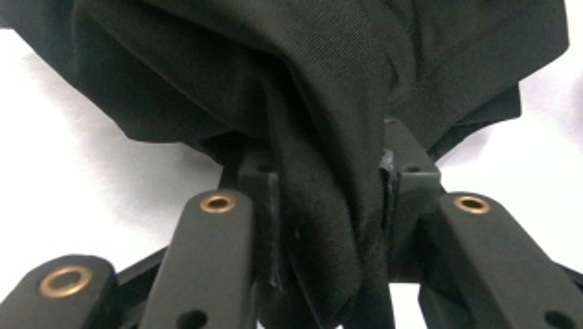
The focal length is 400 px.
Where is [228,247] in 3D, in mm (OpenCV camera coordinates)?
(-11, 14, 67)

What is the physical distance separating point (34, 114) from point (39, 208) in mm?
37

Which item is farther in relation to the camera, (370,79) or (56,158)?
(56,158)

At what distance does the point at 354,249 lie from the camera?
8.0cm

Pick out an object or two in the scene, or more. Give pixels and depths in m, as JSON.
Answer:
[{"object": "cloth", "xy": [311, 129], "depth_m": 0.084}]

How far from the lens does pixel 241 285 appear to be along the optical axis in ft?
0.20

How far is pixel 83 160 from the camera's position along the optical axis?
0.15 meters

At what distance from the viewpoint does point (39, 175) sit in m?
0.14

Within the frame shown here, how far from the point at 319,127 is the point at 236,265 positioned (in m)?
0.03

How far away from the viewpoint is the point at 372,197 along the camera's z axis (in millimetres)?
82

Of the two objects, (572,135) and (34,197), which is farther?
(572,135)

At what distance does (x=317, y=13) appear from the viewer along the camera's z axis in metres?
0.08

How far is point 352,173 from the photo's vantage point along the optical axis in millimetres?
81

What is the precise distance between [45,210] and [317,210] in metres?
0.11

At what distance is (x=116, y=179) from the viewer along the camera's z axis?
0.15 meters

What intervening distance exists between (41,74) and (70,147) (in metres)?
0.04

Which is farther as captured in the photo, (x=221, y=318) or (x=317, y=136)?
(x=317, y=136)

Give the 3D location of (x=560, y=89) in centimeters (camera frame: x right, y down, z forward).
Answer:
(17.5, -4.9, 25.9)
